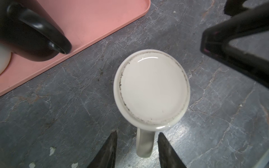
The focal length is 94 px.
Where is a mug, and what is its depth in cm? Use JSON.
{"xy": [151, 88], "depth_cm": 9.3}
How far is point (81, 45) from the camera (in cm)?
18.4
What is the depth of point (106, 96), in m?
0.168
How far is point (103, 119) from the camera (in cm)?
15.8
